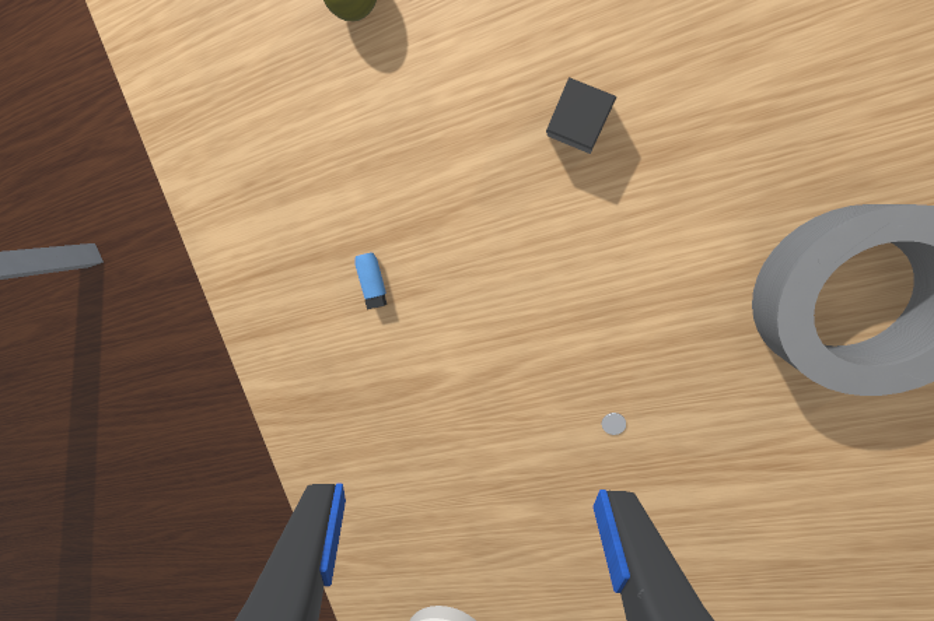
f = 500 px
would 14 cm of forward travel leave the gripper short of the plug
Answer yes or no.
yes

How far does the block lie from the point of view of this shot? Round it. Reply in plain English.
I'd say 32 cm.

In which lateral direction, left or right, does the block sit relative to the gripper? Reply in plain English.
Right, that's it.

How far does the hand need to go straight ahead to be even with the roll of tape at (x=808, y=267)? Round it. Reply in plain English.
The roll of tape is 20 cm ahead.

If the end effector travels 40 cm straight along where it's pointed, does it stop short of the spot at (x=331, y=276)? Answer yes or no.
no

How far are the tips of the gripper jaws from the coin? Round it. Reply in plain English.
Something like 32 cm.

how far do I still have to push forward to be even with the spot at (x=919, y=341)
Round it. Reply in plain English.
Around 18 cm forward.

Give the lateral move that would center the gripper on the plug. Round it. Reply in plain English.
Should be 7 cm left.

